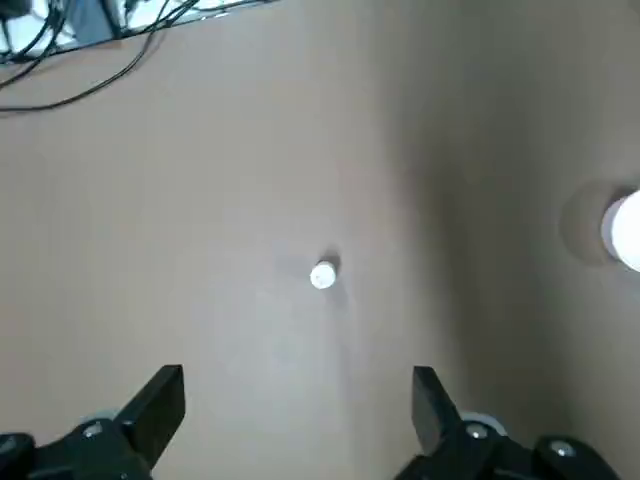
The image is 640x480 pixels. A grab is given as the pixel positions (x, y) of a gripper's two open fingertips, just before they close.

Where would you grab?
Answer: [[307, 266], [340, 281]]

